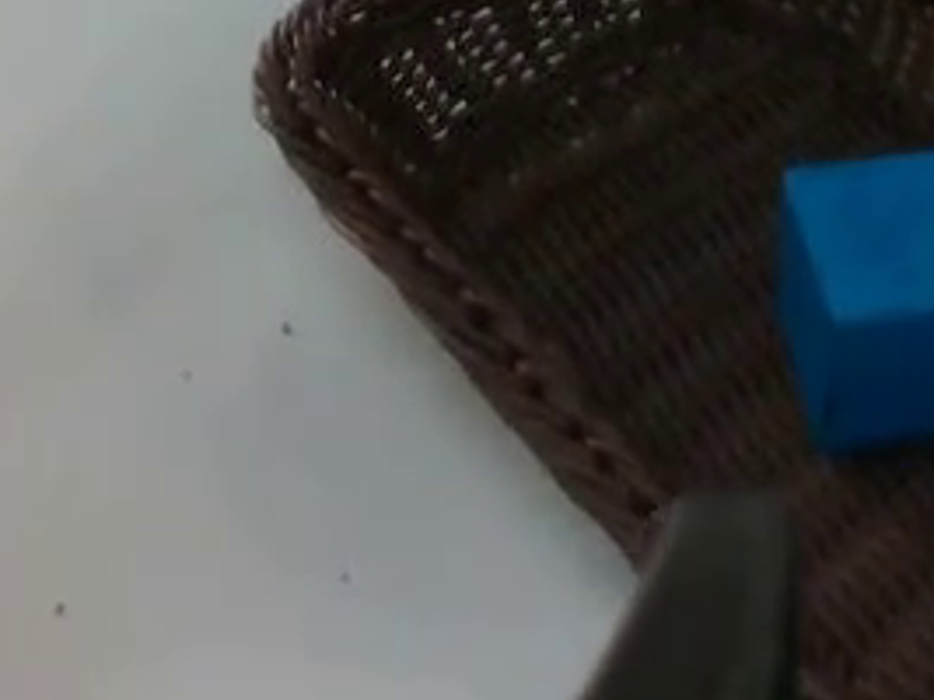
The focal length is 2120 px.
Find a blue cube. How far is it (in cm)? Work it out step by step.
Pixel: (904, 271)
Endpoints: (886, 159), (920, 434)
Span in the image = √((920 − 886)² + (434 − 159)²) = 277 px
Physical span ≈ 6.7 cm
Distance = focal length × physical span ÷ span in the image = 2120 × 6.7 ÷ 277 = 51.3 cm
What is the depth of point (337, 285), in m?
0.566
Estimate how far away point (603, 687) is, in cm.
9.0
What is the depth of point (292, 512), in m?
0.515
